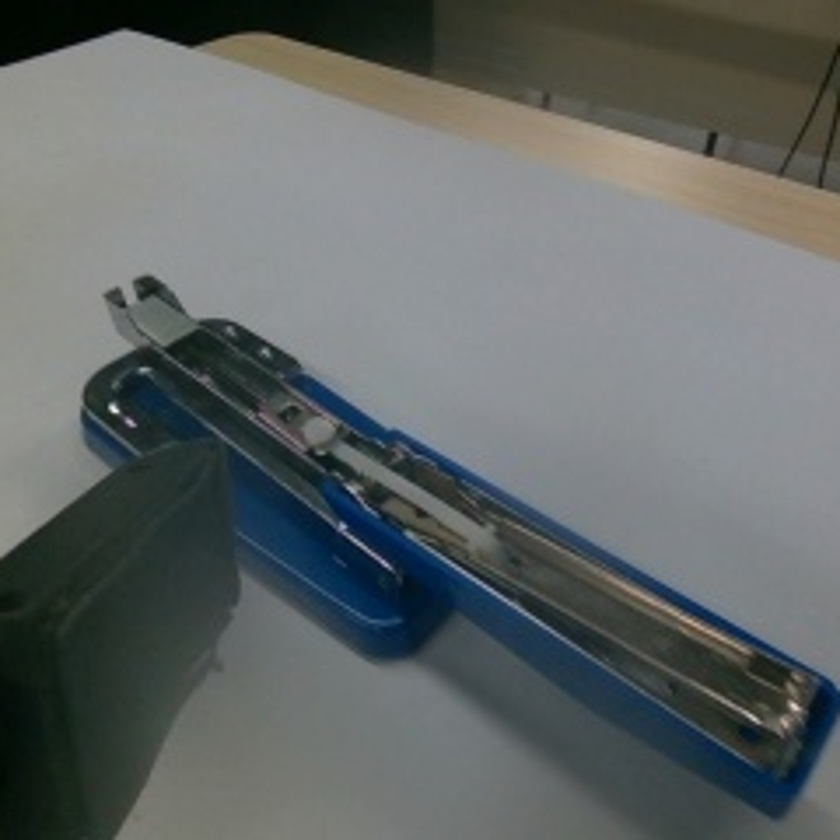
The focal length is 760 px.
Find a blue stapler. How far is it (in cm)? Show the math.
Location: (386, 537)
Endpoints: (385, 655), (488, 484)
Size in the image = √((488 − 385)² + (655 − 484)²) = 200 px
True size ≈ 4.6 cm
Depth = focal length × true size ÷ size in the image = 760 × 4.6 ÷ 200 = 17.5 cm
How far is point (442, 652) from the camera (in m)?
0.178
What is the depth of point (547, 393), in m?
0.245
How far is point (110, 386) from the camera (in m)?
0.221
